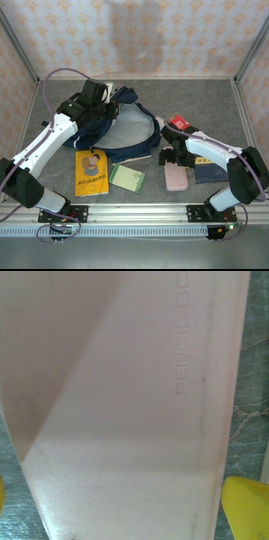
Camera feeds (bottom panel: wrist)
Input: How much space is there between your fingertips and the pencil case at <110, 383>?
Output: The distance separating the pencil case at <110, 383> from the fingertips is 4.4 cm.
